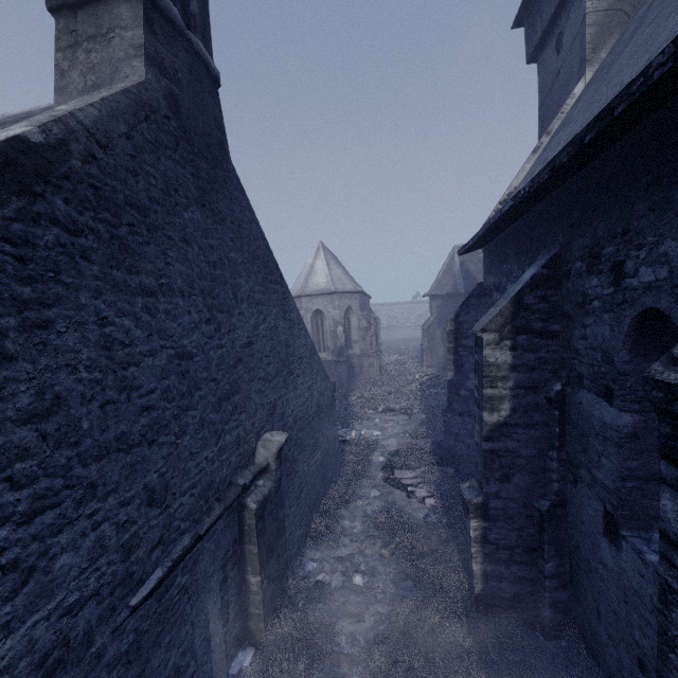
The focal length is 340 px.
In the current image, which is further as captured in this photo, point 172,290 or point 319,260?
point 319,260

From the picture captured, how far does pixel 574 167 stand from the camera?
4.32 metres

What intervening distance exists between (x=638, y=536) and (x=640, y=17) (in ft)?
31.0

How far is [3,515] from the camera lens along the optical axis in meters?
2.19

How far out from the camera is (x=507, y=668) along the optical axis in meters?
4.64

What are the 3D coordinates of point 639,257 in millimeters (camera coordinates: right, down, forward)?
(3123, -843, 3525)

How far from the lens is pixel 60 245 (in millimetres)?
2709

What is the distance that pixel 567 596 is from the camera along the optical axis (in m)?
5.49

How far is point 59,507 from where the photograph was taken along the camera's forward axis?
2559 millimetres

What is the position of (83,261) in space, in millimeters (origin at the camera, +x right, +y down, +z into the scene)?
(-2193, -668, 2906)

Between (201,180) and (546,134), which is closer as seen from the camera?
(201,180)

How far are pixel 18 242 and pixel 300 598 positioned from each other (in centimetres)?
693

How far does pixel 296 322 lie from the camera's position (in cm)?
853

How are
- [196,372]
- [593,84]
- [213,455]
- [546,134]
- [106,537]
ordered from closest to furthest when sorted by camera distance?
[106,537], [196,372], [213,455], [593,84], [546,134]

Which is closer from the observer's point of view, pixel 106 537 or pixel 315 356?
pixel 106 537

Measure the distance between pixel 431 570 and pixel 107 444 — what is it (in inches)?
255

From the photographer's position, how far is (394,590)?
263 inches

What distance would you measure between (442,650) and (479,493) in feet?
7.64

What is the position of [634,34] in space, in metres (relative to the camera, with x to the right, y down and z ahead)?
(5.30, -5.47, 6.09)

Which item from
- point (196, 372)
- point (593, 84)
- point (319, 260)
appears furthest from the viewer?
point (319, 260)

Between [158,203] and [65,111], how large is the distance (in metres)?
1.12

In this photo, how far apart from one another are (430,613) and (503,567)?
146cm

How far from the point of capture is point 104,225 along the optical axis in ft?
10.4
